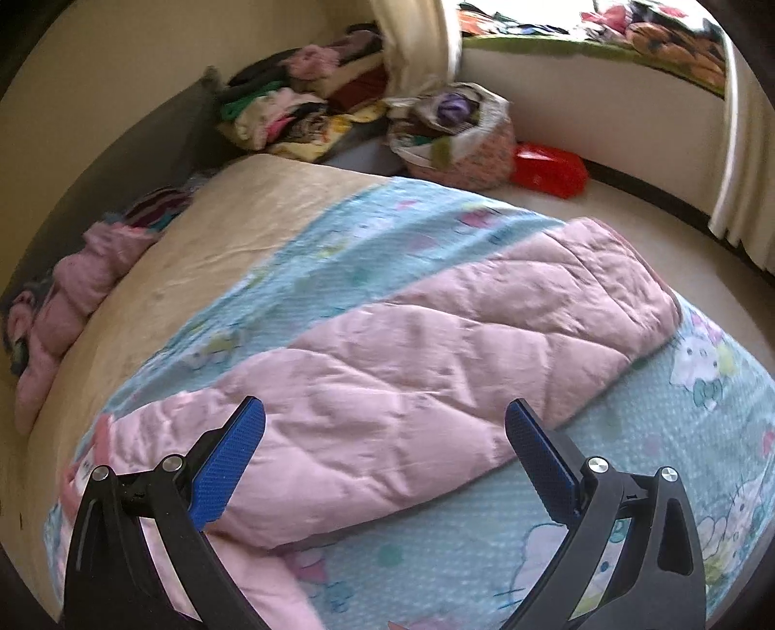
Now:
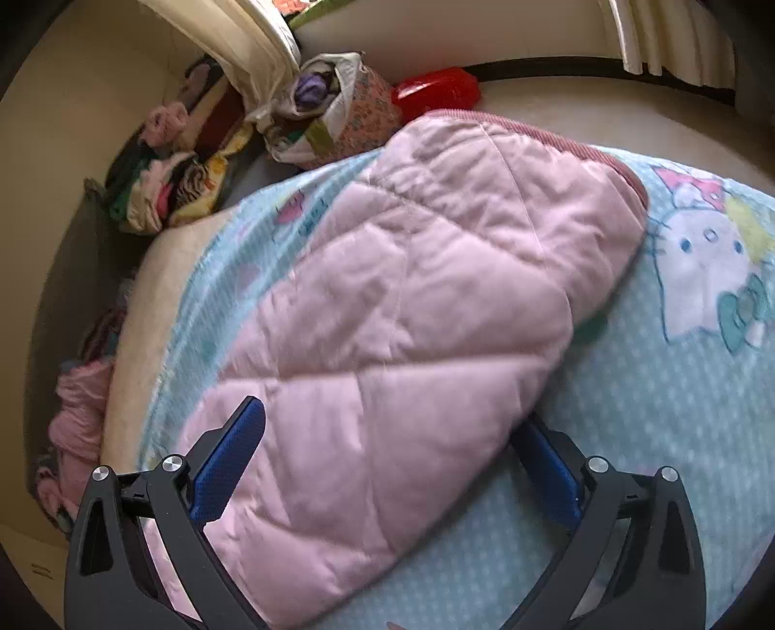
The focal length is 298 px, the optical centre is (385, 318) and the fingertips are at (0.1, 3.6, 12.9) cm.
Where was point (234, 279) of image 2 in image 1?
[408, 238]
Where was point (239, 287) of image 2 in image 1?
[412, 246]
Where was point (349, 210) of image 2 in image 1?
[548, 251]
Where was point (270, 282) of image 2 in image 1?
[455, 258]
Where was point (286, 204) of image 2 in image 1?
[473, 211]
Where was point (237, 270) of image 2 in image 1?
[413, 232]
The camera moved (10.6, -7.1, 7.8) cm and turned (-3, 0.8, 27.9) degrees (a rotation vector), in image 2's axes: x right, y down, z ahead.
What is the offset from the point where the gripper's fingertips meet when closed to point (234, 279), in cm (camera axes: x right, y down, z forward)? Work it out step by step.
Match in image 1: (408, 238)
Lens distortion: too large to triangulate
Estimated depth: about 23.4 cm
Right of the camera: about -13.1 cm
Down from the camera: about -3.3 cm
From the fingertips = (right, down, depth) - fingertips = (-13.1, -3.3, 23.4) - (0.1, 3.6, 12.9) = (-13.2, -6.9, 10.5) cm
Between the fingers? no
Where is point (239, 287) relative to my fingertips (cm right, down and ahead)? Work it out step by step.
Match in image 1: (412, 246)
Lens distortion: too large to triangulate
Estimated depth: about 22.6 cm
Right of the camera: about -12.2 cm
Down from the camera: about -2.6 cm
From the fingertips = (right, down, depth) - fingertips = (-12.2, -2.6, 22.6) - (0.1, 3.6, 12.9) = (-12.3, -6.2, 9.7) cm
Between the fingers? no
